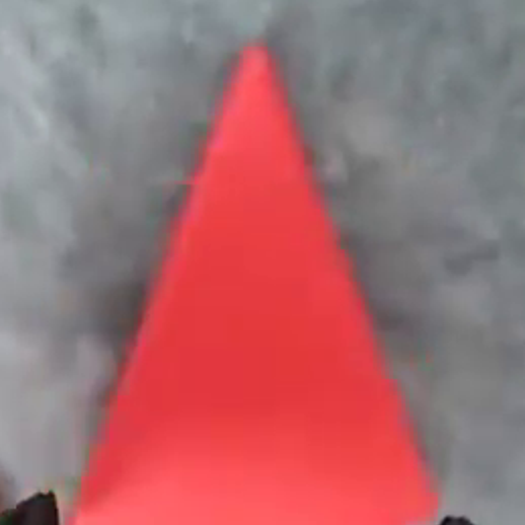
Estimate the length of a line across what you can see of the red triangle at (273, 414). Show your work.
Real size ~ 4.8 cm
Opposite edges: (124, 357), (429, 475)
Size in pixels = sqrt((429 - 124)**2 + (475 - 357)**2) = 327 px
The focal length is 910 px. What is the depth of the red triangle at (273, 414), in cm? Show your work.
Distance from the camera = focal length * real size / size in pixels = 910 * 4.8 / 327 = 13.4 cm
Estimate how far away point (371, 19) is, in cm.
11.5
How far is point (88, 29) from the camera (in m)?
0.117
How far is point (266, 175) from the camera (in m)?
0.117
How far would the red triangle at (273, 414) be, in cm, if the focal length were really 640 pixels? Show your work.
Distance from the camera = focal length * real size / size in pixels = 640 * 4.8 / 327 = 9.4 cm
